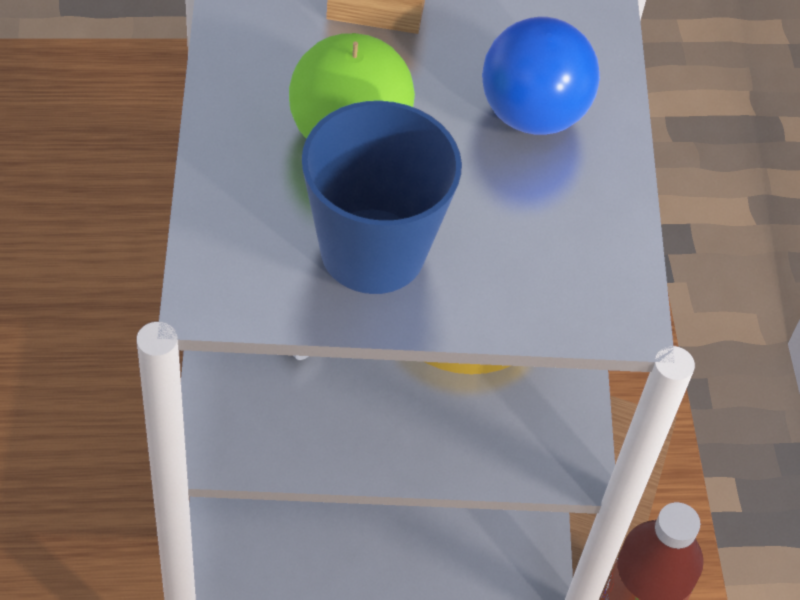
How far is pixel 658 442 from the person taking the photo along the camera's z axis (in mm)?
927

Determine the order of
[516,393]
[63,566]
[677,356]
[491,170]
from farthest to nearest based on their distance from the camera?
[63,566] > [516,393] > [491,170] > [677,356]

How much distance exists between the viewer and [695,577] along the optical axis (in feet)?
3.98

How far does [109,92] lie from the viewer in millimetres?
1618

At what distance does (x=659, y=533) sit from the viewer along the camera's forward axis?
1.18 meters

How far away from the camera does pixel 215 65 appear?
971 millimetres

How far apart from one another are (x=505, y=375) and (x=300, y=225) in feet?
0.70

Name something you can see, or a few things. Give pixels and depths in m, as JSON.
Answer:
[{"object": "bottle", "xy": [658, 558], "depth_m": 1.196}, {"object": "cup", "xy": [382, 183], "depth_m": 0.900}]

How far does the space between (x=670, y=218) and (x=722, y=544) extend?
51.4 cm

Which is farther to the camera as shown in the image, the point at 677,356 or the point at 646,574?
the point at 646,574

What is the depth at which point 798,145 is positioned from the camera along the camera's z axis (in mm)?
2460

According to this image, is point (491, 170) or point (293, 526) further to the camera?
point (293, 526)

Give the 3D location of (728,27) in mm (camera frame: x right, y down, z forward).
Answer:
(516, -428, 2589)

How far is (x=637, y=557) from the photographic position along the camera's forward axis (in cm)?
121.0

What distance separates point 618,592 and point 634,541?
54 mm

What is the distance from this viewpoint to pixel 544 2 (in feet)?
3.35

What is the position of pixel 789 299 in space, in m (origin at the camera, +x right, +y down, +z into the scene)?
(0.543, -0.001, 2.298)

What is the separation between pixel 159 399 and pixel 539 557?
385 millimetres
